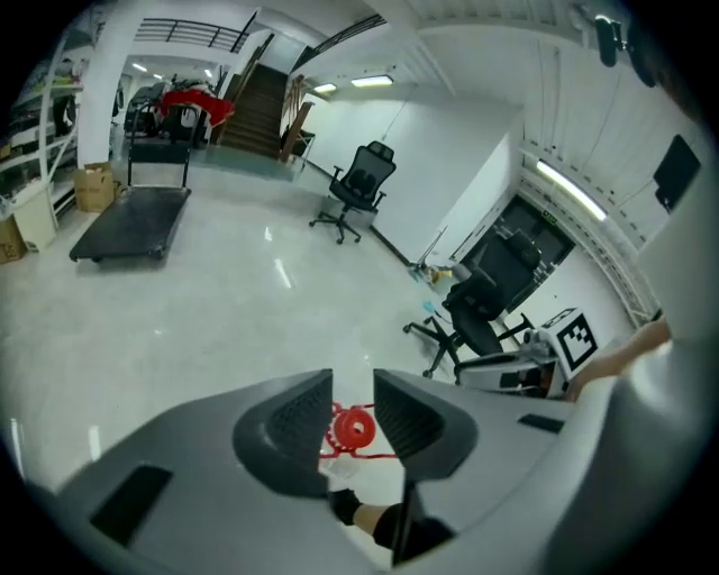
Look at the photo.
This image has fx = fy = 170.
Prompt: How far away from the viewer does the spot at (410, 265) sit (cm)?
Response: 242.9 centimetres.

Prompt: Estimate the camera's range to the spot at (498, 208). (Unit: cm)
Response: 302.3 centimetres.

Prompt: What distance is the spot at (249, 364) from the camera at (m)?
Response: 0.617 metres.

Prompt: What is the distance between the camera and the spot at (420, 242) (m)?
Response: 2.283 metres.

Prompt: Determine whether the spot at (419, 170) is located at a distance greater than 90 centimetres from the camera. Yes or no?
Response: Yes.

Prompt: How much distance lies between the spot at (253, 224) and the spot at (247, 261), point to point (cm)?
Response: 54.1 centimetres.

